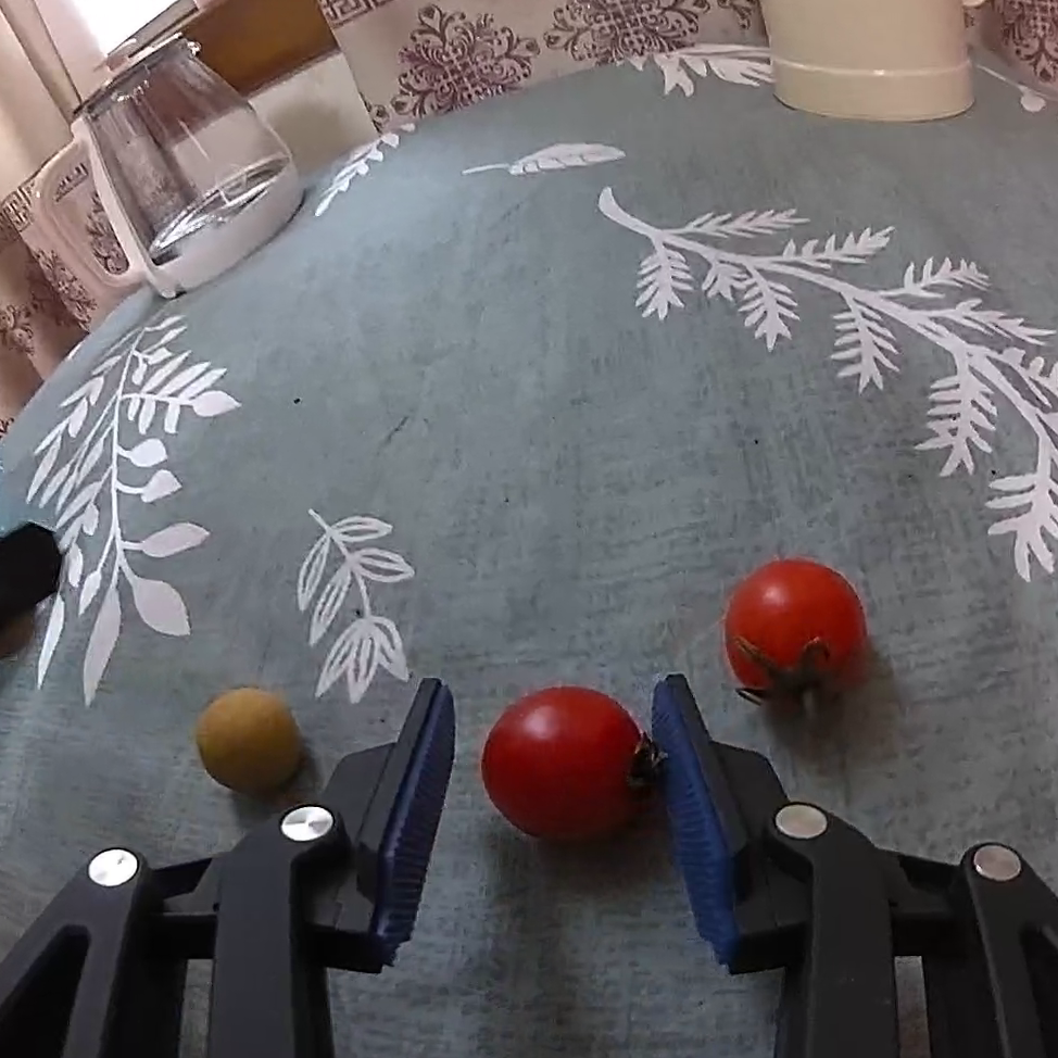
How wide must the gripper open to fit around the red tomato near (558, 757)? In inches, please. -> 1.1 inches
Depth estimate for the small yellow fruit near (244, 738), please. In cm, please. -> 13.8 centimeters
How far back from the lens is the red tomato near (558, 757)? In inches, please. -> 4.1 inches
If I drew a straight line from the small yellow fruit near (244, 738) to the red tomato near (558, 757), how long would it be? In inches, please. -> 3.1 inches
